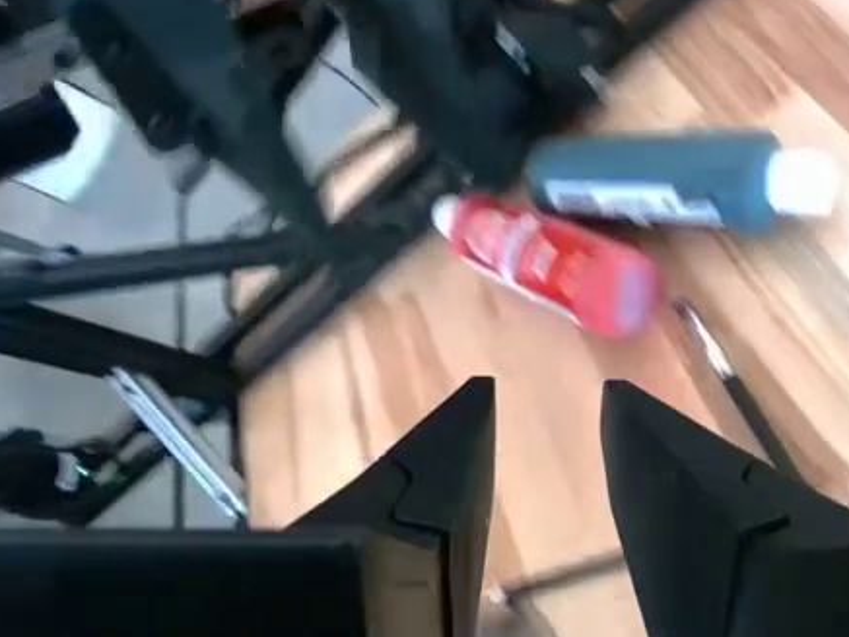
Would the hand remain short of the white cap following a 0.1 meters forward move along its axis?
A. No
B. Yes
B. Yes
From the wrist camera, does the white cap show up left or right of the gripper?
A. left
B. right
B. right
What up/down adjustment of the end effector, in its own frame, centers it on the white cap?
up: 0.003 meters
